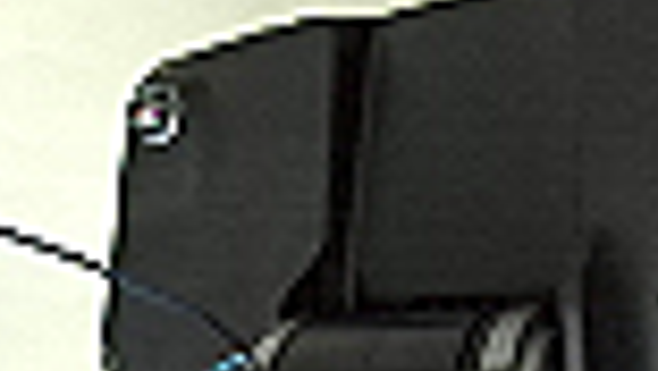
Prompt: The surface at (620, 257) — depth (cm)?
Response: 40.8

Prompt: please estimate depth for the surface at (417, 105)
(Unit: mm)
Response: 575

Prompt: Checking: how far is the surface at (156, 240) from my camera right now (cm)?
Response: 66.1

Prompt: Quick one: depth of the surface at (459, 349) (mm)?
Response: 376

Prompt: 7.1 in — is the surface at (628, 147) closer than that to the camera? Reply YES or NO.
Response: NO.

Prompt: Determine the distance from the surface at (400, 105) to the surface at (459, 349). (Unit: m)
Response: 0.254

